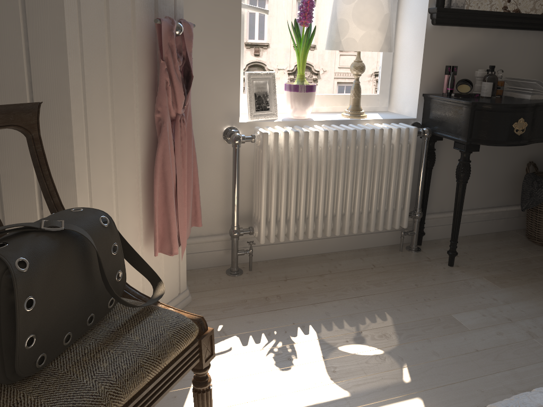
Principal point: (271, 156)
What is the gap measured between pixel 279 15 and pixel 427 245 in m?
1.46

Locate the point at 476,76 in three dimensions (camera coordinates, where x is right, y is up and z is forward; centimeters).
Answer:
(105, 41, 239)

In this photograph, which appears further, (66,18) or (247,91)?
(247,91)

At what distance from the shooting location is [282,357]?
5.26 ft

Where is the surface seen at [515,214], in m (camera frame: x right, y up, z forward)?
(1.46, -0.35, 2.81)

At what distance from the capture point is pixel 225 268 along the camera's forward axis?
222cm

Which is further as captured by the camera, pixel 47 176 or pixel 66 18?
pixel 66 18

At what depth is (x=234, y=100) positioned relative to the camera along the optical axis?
209 cm

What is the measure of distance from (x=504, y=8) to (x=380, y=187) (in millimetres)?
1155

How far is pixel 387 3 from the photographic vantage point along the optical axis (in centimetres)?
218

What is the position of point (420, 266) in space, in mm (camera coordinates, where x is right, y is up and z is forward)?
(736, -544, 2314)

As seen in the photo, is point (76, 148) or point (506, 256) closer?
point (76, 148)

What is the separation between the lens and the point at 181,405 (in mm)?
1379

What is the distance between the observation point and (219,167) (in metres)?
2.14

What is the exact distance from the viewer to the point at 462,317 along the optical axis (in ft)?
6.17

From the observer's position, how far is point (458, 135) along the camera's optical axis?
2.18 meters

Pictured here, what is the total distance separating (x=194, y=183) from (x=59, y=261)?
104 centimetres

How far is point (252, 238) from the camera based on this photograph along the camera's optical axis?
7.45 ft

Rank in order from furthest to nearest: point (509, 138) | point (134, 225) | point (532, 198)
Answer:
point (532, 198), point (509, 138), point (134, 225)

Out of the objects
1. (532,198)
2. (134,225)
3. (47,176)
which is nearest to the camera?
(47,176)

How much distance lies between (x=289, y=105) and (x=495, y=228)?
1.50 m

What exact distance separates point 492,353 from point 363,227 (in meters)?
0.79

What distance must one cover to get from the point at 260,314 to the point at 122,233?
67cm
